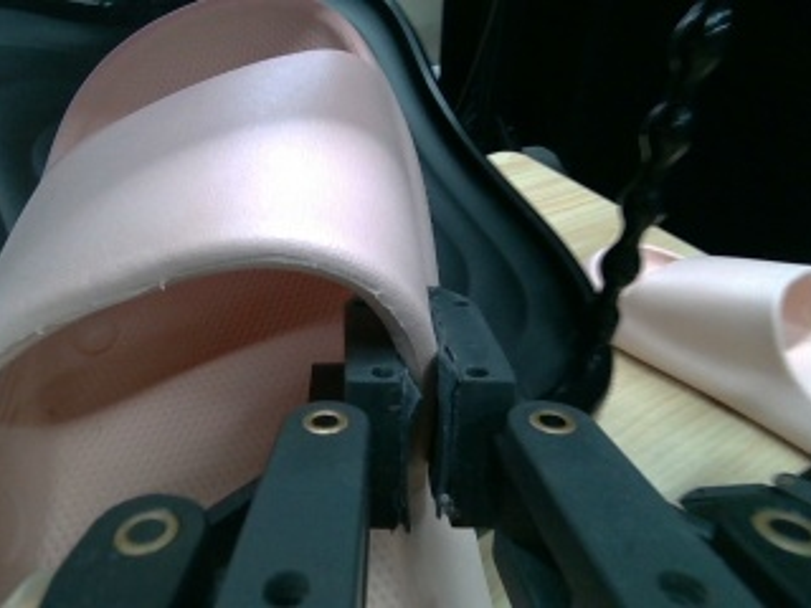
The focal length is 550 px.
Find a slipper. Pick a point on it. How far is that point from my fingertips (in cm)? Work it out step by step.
Where the fingertips would meet: pixel (396, 340), depth ≈ 11.4 cm
Slipper: pixel (736, 323), depth ≈ 32.3 cm
Ahead = object depth - fingertip depth = 32.3 - 11.4 = 20.9 cm
Right of the fingertips ≈ 21.9 cm
Down from the fingertips ≈ 0.3 cm
Distance = sqrt(ahead^2 + right^2 + down^2) = sqrt(20.9^2 + 21.9^2 + 0.3^2) = 30.3 cm
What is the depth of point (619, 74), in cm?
169.2
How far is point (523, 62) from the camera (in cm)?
193.7
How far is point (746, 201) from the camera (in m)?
1.258
